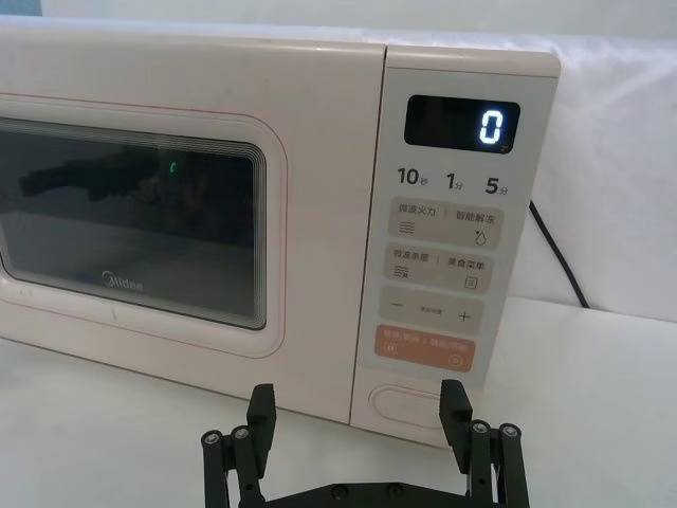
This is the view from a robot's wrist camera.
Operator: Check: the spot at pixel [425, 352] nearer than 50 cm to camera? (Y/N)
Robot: Y.
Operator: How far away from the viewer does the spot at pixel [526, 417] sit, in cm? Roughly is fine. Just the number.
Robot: 33
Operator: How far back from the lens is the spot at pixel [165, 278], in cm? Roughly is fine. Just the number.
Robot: 30
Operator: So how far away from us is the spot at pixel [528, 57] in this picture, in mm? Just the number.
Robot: 190
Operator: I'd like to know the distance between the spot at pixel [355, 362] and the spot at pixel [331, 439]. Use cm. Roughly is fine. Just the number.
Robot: 7
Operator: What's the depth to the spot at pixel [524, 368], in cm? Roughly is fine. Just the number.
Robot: 39
